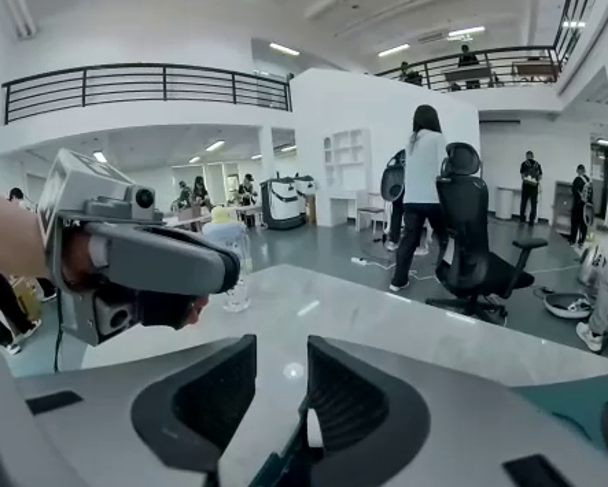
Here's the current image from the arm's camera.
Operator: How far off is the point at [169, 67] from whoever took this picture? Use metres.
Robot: 2.755
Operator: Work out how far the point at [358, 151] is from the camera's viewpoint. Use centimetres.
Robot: 373.8
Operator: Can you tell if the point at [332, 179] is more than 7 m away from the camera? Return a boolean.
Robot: False
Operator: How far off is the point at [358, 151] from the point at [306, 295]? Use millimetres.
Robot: 3871
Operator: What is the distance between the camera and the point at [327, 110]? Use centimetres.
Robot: 396.7
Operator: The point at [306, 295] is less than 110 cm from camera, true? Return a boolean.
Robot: True
